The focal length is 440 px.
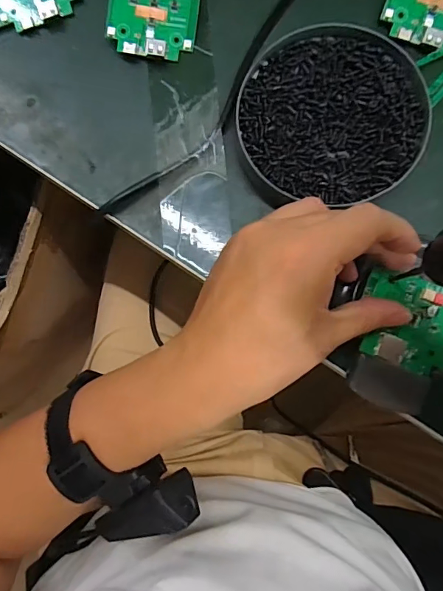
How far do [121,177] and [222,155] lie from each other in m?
0.07

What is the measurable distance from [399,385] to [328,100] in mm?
175

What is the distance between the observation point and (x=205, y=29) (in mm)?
304

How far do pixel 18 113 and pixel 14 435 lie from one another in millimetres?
224

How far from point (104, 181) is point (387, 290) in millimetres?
191

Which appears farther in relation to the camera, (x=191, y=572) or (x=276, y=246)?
(x=191, y=572)

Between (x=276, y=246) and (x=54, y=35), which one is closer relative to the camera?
(x=276, y=246)

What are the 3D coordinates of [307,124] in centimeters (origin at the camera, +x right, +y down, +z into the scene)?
(5.1, -10.5, 27.9)

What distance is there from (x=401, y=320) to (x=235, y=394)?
0.354 ft

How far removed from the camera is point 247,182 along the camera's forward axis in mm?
296

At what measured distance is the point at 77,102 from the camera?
30.1cm

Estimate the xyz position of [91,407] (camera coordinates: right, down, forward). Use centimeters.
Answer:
(-7.7, 6.6, 25.6)

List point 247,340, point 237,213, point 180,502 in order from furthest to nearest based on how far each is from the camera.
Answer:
point 237,213 → point 180,502 → point 247,340

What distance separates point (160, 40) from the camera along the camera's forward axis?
29.3 cm

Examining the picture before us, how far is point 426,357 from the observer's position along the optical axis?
0.884 feet

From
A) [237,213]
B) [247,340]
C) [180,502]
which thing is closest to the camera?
[247,340]

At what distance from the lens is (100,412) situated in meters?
0.25

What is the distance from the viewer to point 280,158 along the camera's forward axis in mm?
277

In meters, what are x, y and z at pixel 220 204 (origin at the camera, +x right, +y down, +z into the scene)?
(-0.002, -0.060, 0.294)

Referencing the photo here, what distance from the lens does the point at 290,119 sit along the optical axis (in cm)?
27.7

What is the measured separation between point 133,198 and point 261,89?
0.343 ft

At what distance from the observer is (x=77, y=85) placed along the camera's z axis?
303mm

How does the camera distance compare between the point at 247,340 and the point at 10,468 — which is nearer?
the point at 247,340
